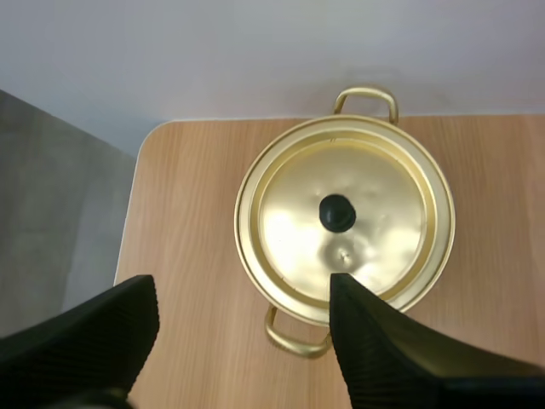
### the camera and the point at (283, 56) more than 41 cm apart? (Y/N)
N

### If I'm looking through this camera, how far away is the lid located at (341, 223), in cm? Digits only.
23.9

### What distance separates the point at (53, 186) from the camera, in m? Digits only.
1.516

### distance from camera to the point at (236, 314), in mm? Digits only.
339

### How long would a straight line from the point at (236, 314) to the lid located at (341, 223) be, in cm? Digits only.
16.6

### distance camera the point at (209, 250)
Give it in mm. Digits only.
363

